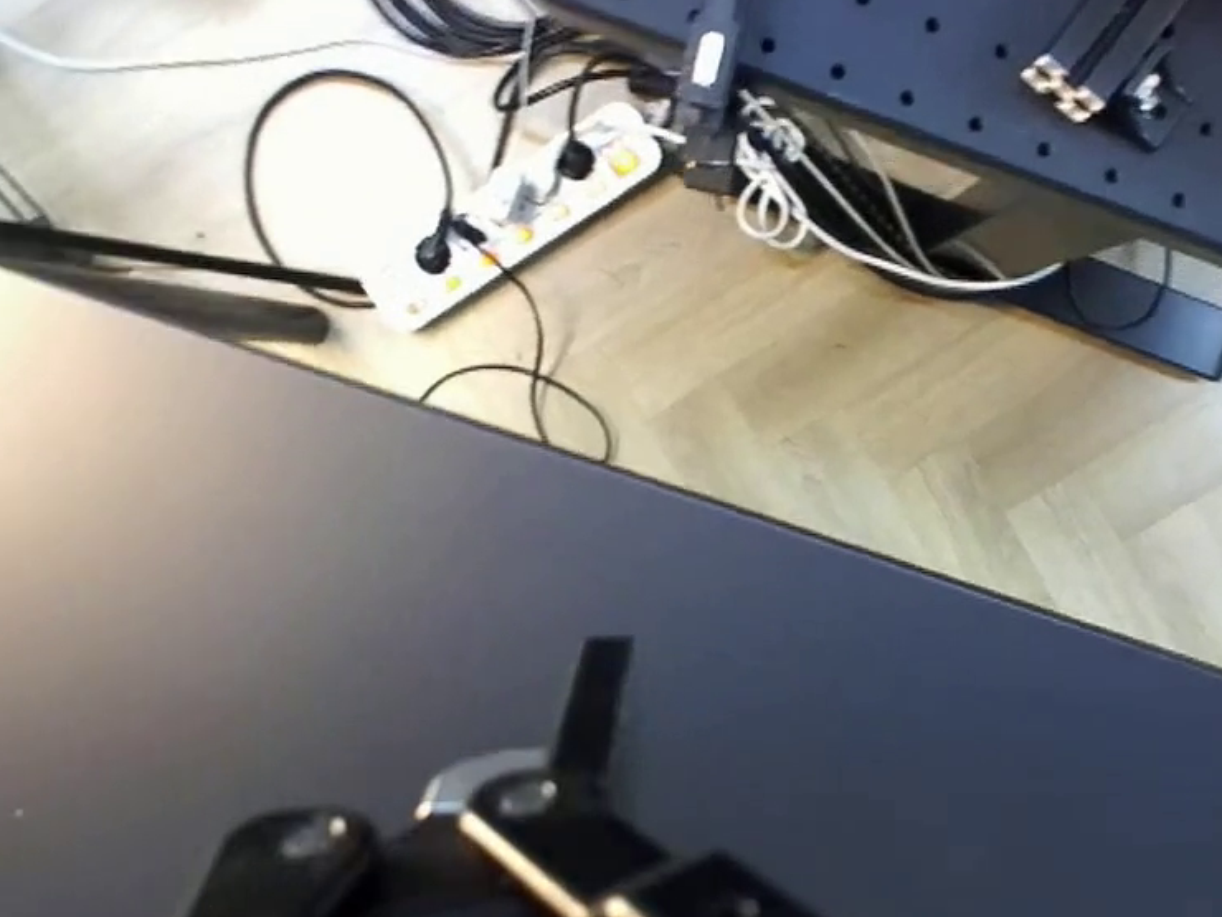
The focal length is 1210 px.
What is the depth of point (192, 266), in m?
1.12
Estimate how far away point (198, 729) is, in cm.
52.3
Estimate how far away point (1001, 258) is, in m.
1.12
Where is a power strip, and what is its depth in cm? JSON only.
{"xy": [527, 209], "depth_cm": 119.3}
